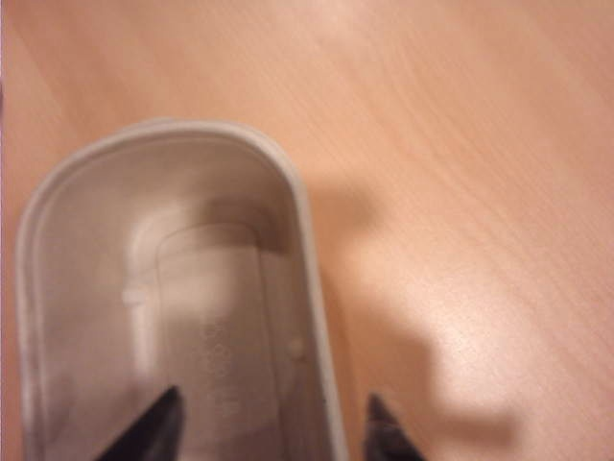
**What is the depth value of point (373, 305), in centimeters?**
It's about 20.0 cm away.

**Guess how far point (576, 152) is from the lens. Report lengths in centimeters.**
19.3 cm, roughly.

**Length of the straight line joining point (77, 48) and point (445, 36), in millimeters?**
196 mm or so.

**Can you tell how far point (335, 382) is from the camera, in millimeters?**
Somewhere near 198 mm.

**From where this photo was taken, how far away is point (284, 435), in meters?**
That's 0.193 m.

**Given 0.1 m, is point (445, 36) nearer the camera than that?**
No

